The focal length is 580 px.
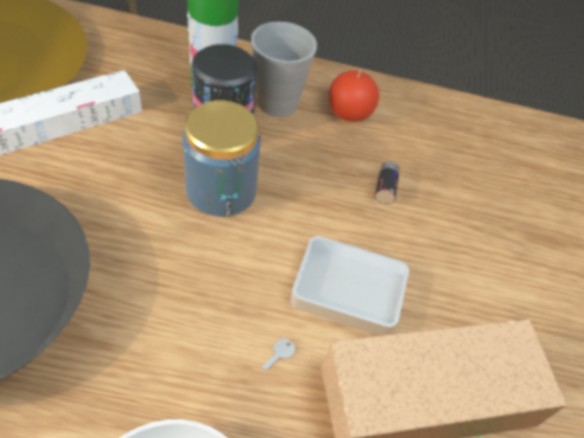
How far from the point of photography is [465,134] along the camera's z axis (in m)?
0.806

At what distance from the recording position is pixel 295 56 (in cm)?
77.3

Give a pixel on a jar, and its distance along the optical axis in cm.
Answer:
(221, 157), 59.3 cm

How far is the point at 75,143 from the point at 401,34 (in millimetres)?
1825

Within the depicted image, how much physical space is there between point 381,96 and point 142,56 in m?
0.343

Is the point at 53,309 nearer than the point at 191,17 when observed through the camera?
Yes

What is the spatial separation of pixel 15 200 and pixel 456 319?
19.15 inches

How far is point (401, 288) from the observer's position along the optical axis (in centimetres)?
61.9

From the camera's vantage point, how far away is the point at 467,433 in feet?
1.719

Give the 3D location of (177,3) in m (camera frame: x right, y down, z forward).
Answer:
(-0.428, -0.810, 2.229)

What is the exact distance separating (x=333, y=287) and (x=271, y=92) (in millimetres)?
275

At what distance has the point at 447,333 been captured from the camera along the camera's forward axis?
21.18 inches

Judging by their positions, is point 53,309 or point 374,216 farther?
point 374,216

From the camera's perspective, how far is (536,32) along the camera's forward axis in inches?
94.50

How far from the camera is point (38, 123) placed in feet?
2.261

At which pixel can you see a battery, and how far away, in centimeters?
(387, 182), 69.7 centimeters

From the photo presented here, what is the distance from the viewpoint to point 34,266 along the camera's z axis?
1.981 ft

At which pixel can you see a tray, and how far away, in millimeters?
[351, 285], 629 millimeters

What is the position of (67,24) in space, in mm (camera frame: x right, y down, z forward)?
(-311, -270, 832)

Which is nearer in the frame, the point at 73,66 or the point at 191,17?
the point at 191,17
